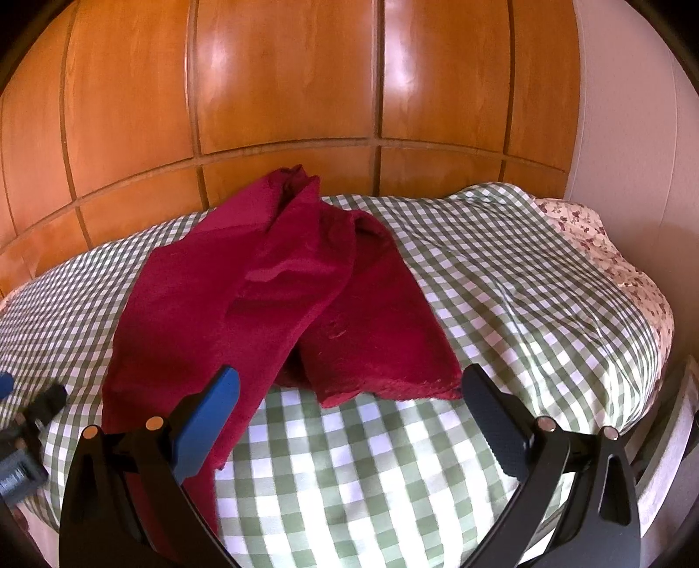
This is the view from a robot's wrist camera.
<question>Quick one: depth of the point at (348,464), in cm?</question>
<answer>Around 16.7 cm</answer>
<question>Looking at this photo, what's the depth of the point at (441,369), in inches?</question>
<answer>Around 7.8 in</answer>
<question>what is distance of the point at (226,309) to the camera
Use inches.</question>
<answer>Around 8.8 in</answer>
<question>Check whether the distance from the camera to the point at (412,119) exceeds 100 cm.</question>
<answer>No</answer>
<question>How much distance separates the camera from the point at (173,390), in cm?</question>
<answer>Around 15.5 cm</answer>
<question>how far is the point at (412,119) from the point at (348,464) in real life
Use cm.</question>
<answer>Around 66.3 cm</answer>
